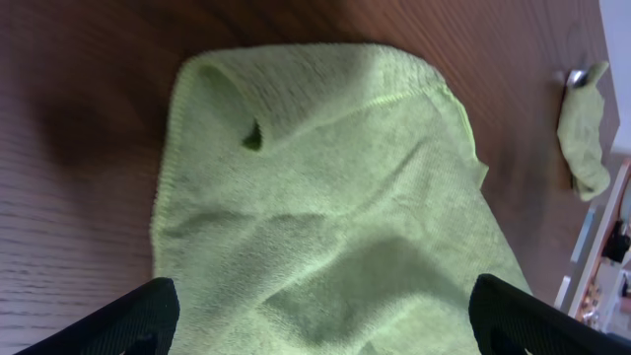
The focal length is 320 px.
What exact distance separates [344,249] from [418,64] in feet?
0.47

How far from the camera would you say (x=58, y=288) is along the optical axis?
0.13 meters

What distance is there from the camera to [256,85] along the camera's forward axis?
0.15 metres

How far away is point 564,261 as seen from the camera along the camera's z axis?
765 mm

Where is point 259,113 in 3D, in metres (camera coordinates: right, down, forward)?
(-0.028, -0.030, 0.151)

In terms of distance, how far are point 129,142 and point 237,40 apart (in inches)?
2.61

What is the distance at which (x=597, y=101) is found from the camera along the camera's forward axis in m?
0.55

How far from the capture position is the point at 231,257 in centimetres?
17.1

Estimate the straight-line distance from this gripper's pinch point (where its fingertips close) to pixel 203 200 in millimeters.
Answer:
85

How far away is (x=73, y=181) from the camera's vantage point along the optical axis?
0.403ft

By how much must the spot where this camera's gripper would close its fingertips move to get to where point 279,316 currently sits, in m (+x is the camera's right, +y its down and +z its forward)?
(-0.023, 0.053, 0.105)

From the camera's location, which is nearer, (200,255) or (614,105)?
(200,255)

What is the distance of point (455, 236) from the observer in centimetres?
25.3

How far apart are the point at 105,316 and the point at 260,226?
4.25 inches

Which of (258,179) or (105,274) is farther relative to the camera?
(258,179)

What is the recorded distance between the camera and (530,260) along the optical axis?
56.7 cm

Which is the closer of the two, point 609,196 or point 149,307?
point 149,307

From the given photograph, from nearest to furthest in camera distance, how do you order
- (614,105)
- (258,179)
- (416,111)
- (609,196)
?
(258,179) < (416,111) < (614,105) < (609,196)

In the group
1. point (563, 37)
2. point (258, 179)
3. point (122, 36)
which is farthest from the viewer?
point (563, 37)

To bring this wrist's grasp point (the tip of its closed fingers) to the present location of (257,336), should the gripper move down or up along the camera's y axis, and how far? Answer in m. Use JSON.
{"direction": "down", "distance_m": 0.063}

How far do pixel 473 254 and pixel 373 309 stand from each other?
92mm

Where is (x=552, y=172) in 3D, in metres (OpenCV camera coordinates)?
(0.390, -0.010, 0.529)

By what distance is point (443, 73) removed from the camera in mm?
261

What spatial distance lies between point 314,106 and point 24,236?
0.13 m

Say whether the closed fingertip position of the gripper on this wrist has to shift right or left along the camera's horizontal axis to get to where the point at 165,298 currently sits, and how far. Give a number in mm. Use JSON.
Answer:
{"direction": "left", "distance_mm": 44}

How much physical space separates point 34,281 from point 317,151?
141 millimetres

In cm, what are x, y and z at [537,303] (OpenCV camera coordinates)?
(5.0, 2.8, 7.2)
